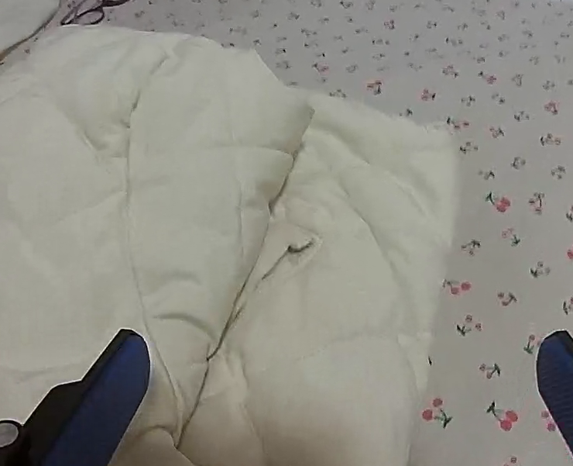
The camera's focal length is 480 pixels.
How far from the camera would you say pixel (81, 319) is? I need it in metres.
0.161 m.
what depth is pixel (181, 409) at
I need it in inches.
6.1 in.
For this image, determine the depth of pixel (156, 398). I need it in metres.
0.147 m.
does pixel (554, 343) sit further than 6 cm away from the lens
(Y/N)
Y.
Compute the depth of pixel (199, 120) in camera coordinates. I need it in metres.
0.208 m.
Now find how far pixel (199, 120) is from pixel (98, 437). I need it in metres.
0.149 m.
